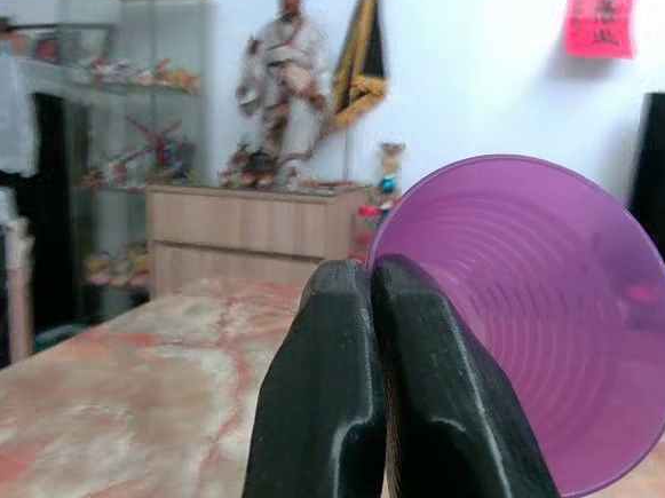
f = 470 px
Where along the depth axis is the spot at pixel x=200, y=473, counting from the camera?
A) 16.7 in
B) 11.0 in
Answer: A) 16.7 in
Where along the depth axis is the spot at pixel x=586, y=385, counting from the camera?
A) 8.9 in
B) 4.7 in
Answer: B) 4.7 in
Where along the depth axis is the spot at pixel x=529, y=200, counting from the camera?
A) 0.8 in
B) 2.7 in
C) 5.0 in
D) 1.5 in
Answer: C) 5.0 in
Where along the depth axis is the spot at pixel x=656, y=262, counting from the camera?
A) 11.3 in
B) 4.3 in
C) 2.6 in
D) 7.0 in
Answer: B) 4.3 in
